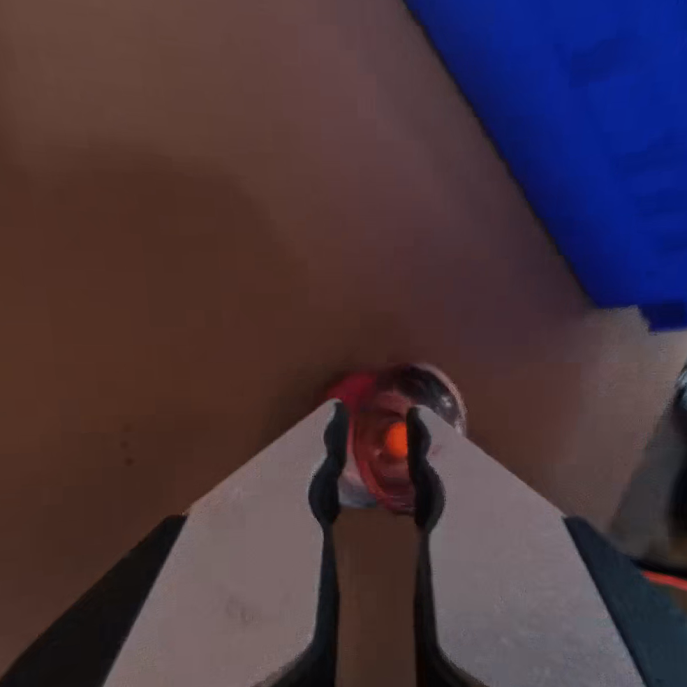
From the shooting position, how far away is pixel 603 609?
0.227ft

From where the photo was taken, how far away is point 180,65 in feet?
0.684

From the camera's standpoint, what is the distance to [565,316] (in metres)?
0.324

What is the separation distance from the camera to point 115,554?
16.6 cm

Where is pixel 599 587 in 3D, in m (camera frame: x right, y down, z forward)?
(0.037, 0.036, 0.073)

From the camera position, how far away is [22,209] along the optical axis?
17.2cm

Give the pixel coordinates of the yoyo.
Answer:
[395,415]

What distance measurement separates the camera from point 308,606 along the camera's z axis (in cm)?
7.2

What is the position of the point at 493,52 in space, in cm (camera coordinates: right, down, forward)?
(6.5, -11.5, 26.7)

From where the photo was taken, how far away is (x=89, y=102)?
0.620ft

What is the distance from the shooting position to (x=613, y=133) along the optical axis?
259 mm
